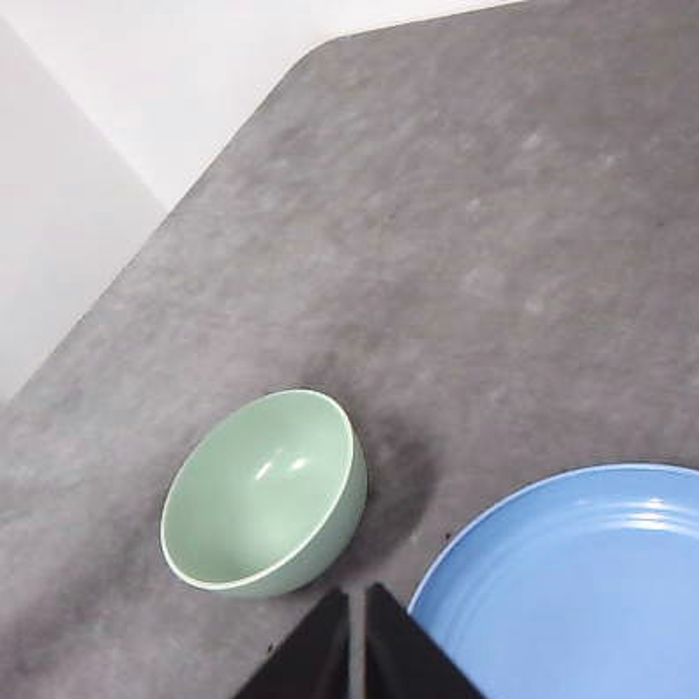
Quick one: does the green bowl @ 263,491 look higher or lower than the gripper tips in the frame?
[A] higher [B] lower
[A]
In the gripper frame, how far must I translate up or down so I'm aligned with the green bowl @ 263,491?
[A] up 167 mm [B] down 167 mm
[B]
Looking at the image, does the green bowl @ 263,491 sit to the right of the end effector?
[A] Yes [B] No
[B]
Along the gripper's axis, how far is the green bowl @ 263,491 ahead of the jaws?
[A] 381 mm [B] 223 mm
[A]
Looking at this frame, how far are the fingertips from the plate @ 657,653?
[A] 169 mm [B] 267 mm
[B]
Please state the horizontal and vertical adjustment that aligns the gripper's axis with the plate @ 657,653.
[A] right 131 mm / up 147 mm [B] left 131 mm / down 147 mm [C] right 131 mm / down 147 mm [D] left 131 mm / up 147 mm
[C]
